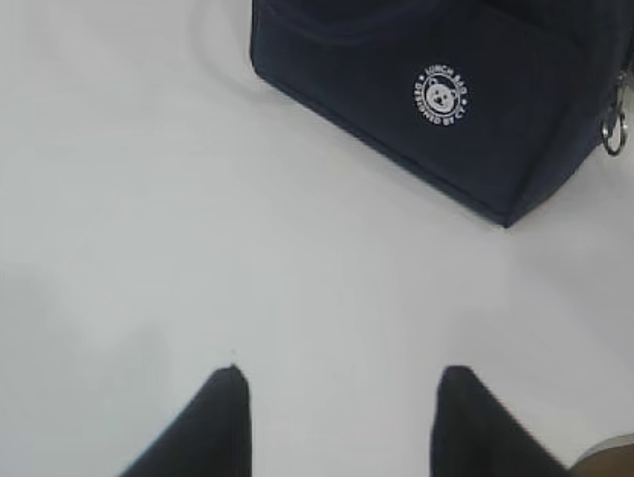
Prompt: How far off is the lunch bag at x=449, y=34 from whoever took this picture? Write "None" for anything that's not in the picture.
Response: About 14.9 inches from the camera.

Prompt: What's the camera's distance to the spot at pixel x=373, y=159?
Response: Roughly 18.8 inches.

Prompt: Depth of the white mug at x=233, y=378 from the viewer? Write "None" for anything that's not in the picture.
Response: None

